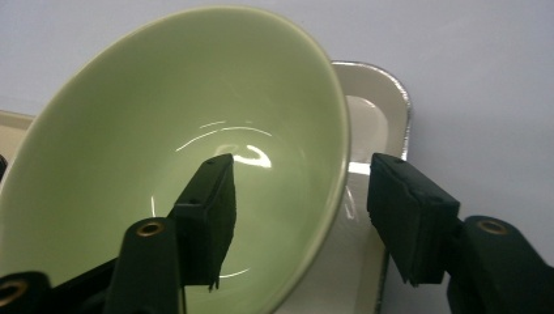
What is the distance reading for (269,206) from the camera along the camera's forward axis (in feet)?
0.436

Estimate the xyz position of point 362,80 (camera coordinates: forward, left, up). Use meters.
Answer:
(0.143, -0.043, 0.039)

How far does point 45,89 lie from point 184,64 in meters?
0.194

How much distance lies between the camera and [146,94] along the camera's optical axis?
0.130m

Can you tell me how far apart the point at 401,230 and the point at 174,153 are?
114 millimetres

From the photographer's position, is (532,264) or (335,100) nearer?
(532,264)

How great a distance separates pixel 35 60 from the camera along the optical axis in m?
0.263

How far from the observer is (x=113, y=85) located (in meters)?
0.122

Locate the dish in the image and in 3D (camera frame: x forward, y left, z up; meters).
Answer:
[375, 118], at (0.145, -0.051, 0.020)

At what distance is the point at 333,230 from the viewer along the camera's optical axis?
12.7cm

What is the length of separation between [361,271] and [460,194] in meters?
0.054

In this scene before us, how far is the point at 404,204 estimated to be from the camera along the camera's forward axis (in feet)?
0.238

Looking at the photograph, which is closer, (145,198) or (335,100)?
(335,100)

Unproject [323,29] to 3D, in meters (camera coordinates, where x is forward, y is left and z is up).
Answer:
(0.181, -0.030, 0.082)

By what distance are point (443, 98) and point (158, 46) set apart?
136mm

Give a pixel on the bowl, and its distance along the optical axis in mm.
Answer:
(196, 118), 145 mm

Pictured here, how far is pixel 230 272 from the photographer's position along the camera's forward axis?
129 millimetres

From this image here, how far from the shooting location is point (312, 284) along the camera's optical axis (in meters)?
0.121

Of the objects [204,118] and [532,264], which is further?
[204,118]
